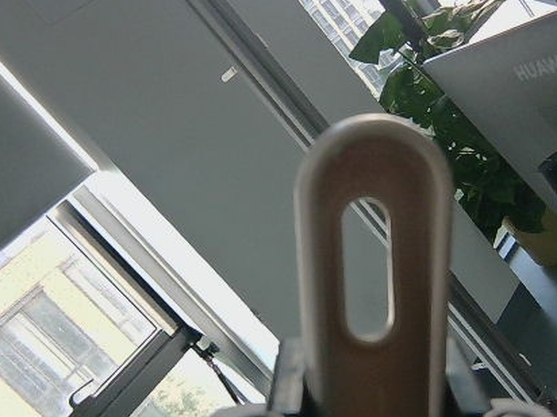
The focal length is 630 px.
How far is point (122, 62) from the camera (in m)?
1.561
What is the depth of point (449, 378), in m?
0.129
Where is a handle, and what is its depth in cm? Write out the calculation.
Pixel: (376, 389)
Edge pixels: (303, 325), (445, 325)
Size in pixels = 445 − 303 = 142 px
Actual size ≈ 2.8 cm
Depth = focal length × actual size / size in pixels = 630 × 2.8 / 142 = 12.4 cm
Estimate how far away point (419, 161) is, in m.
0.118
